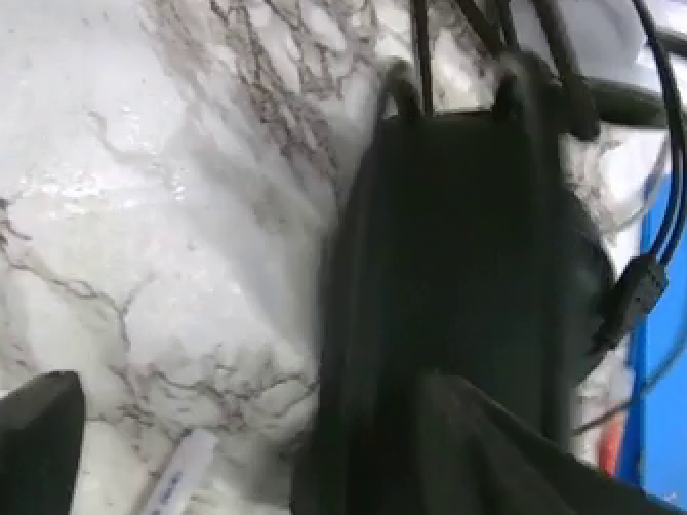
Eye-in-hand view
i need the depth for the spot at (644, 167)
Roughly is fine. About 47 cm.
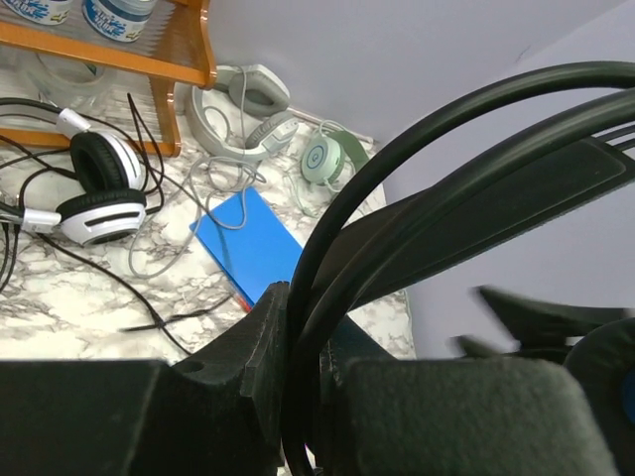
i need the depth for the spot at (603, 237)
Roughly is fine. About 71 cm.
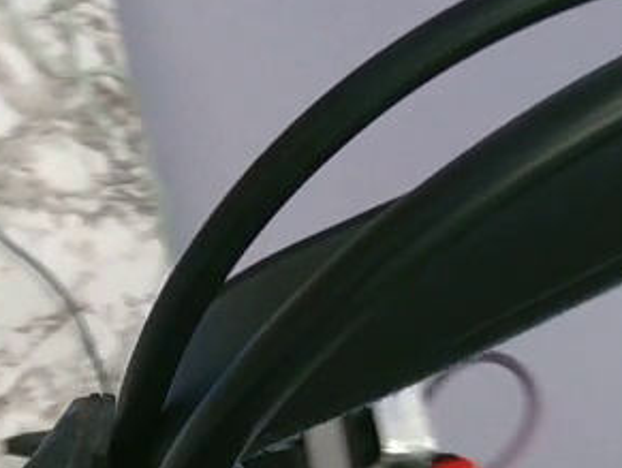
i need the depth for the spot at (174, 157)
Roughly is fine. About 90 cm.
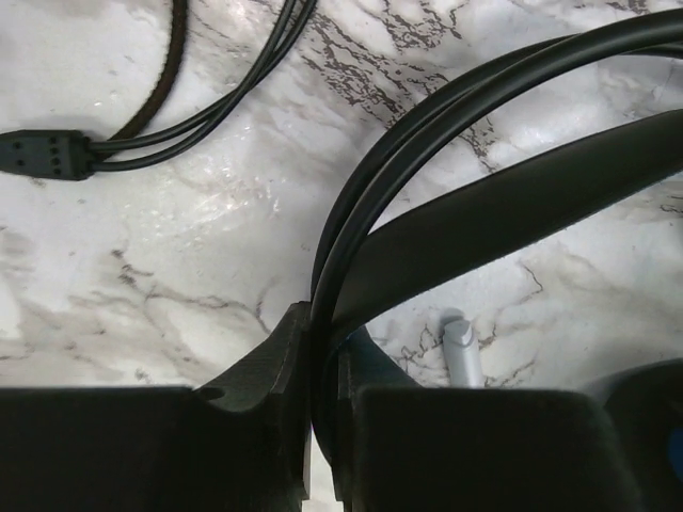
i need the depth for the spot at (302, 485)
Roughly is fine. About 8 cm.
